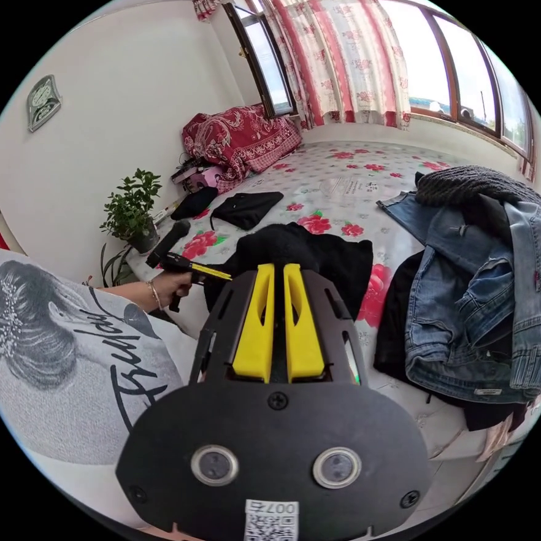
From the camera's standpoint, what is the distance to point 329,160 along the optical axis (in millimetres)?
1151

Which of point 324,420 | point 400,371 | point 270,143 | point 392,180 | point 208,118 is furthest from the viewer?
point 270,143

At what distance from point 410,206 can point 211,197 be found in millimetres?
1190

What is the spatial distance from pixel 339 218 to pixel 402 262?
0.310m

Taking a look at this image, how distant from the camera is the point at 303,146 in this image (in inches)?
62.58

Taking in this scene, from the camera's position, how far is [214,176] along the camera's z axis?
45.44 inches

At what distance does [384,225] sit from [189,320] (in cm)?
76.7

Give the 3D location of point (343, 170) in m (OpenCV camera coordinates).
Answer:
(0.491, -0.670, 0.980)

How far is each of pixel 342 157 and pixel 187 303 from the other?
57.46 inches

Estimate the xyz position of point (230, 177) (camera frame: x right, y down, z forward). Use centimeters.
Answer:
(-30.6, -71.5, 119.9)

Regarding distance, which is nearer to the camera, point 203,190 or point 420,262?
point 420,262

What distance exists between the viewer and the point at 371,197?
0.695 m

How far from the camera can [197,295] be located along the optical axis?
22.27 inches

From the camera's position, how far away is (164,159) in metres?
1.103

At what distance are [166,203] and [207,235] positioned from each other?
820 mm

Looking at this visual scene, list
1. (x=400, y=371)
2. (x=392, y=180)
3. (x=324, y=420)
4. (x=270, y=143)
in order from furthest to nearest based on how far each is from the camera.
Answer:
(x=270, y=143) > (x=392, y=180) > (x=400, y=371) > (x=324, y=420)

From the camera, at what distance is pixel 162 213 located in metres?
1.200

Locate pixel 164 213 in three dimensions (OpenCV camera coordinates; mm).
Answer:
(-861, -463, 1204)

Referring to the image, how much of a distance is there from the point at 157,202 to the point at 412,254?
1.670 metres

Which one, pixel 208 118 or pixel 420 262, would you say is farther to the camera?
pixel 208 118

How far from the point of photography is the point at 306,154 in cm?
139.4

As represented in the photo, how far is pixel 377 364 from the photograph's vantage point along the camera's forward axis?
278 millimetres
